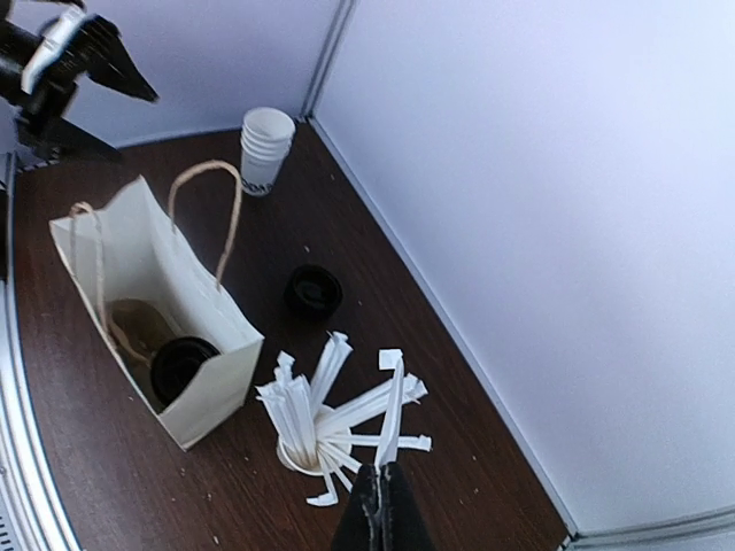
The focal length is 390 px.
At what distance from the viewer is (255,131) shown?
0.614 meters

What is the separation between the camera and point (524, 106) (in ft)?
1.688

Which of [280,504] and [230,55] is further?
[230,55]

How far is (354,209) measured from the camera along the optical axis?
2.655 feet

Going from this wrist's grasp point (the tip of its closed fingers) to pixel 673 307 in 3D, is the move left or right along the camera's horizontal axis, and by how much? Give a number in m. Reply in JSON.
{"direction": "right", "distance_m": 0.398}

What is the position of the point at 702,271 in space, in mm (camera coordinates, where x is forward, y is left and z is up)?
(369, -414, 2)

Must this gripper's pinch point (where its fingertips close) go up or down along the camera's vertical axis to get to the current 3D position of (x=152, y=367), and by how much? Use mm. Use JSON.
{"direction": "down", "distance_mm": 50}

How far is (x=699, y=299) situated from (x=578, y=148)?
263mm

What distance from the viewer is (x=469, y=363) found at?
710 mm

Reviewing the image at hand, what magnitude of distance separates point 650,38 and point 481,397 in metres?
0.638

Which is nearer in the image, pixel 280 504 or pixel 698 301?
pixel 698 301

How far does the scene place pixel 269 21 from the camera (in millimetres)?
666

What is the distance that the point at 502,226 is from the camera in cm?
60.8

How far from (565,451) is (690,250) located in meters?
0.418

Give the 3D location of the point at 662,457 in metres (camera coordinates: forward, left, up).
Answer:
(0.445, -0.453, -0.289)

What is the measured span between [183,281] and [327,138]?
2.076 ft

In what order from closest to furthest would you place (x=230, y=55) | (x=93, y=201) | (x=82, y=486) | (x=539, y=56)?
(x=82, y=486)
(x=539, y=56)
(x=93, y=201)
(x=230, y=55)

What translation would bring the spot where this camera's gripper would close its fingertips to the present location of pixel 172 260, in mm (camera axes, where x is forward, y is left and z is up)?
(279, 211, 68)

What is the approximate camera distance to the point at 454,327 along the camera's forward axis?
74.1cm

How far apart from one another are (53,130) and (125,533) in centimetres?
46.9

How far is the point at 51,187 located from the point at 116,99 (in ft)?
0.710

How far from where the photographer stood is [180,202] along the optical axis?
653 millimetres

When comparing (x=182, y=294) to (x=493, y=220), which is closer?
(x=182, y=294)

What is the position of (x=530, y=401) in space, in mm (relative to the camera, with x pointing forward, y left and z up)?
(645, -285, -234)

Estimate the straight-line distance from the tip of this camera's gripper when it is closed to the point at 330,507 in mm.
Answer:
479

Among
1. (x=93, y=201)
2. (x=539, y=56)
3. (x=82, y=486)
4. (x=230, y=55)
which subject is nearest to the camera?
(x=82, y=486)

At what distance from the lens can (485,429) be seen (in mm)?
641
